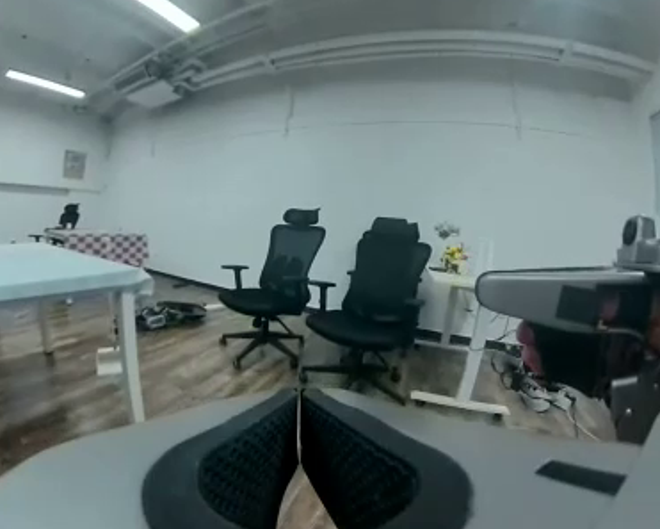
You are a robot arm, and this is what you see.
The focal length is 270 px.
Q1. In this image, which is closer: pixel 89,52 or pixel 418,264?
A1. pixel 418,264

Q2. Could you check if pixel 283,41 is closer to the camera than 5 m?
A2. yep

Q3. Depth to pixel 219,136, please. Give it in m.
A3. 3.23 m

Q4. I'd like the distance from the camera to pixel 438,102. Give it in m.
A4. 2.39 m

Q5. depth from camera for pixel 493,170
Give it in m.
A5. 2.29 m

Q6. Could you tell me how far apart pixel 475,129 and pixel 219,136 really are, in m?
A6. 3.09 m

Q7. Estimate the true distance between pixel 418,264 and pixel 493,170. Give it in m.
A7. 1.42 m

